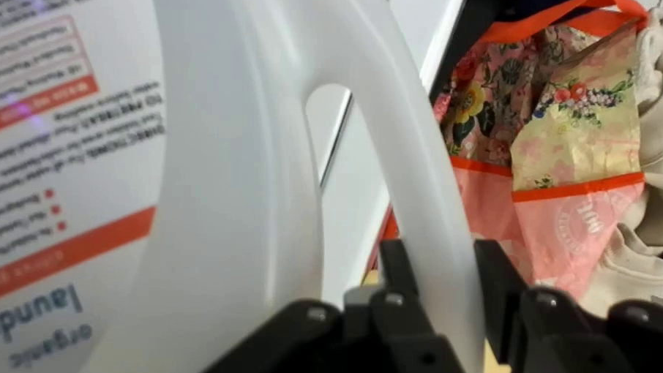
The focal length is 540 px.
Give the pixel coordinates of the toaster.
This photo doesn't show any toaster.
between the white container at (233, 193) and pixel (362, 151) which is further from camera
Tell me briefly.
That's pixel (362, 151).
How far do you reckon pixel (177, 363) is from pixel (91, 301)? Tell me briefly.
Straight line: 3.2 centimetres.
